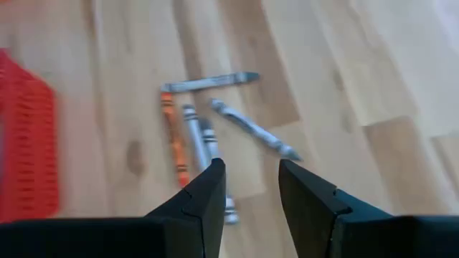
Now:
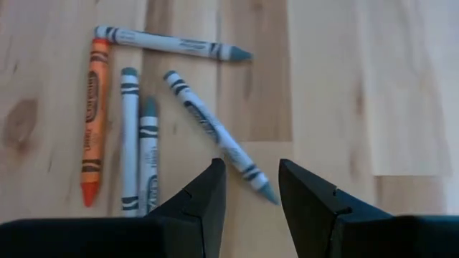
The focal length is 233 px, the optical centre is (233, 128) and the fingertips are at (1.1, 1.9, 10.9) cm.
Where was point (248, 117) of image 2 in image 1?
[267, 112]
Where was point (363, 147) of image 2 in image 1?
[349, 109]
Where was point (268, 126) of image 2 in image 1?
[282, 114]
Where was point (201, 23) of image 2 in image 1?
[220, 63]
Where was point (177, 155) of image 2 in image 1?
[230, 149]
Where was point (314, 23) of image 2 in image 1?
[293, 40]
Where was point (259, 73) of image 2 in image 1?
[267, 83]
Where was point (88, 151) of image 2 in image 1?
[177, 160]
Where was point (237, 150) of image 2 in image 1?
[266, 135]
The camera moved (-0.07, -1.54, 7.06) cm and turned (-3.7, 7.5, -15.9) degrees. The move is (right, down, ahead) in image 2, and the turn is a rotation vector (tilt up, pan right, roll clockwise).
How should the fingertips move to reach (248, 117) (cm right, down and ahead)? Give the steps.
Match in image 1: (267, 112)
Lens distortion: small
With the camera's turn undone = (267, 112) rotated by (3.7, -7.5, 15.9) degrees = (242, 103)
Shift in y = 103 - 117 = -14 px
Pixels from centre = 103 - 128 = -25 px
Depth = (focal length · move down - pixels from centre · move ahead) / shift = (233 · (-1.54) - (-25) · 7.06) / (-14) = (-358.82 - (-176.5)) / (-14) = -182.32 / (-14) = 13.0 cm
Right of the camera = (x - centre x) · depth / focal length = (248 - 233) · 13.0 / 233 = 0.8 cm
Down from the camera = (y - centre y) · depth / focal length = (117 - 128) · 13.0 / 233 = -0.6 cm
From the fingertips = (right, down, depth) - fingertips = (0.8, -0.6, 13.0) - (1.1, 1.9, 10.9) = (-0.3, -2.5, 2.1) cm
Is that point where the fingertips would close? no
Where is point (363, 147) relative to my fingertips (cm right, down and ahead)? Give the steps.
Match in image 1: (349, 109)
Lens distortion: small
With the camera's turn undone = (349, 109) rotated by (3.7, -7.5, 15.9) degrees = (316, 122)
Shift in x = 316 - 363 = -47 px
Pixels from centre = 316 - 233 = 83 px
Depth = (focal length · move right - pixels from centre · move ahead) / shift = (233 · (-0.07) - 83 · 7.06) / (-47) = (-16.31 - 585.98) / (-47) = -602.29 / (-47) = 12.8 cm
Right of the camera = (x - centre x) · depth / focal length = (363 - 233) · 12.8 / 233 = 7.1 cm
Down from the camera = (y - centre y) · depth / focal length = (147 - 128) · 12.8 / 233 = 1.0 cm
From the fingertips = (right, down, depth) - fingertips = (7.1, 1.0, 12.8) - (1.1, 1.9, 10.9) = (6.0, -0.9, 1.9) cm
Is that point where the fingertips would close? no
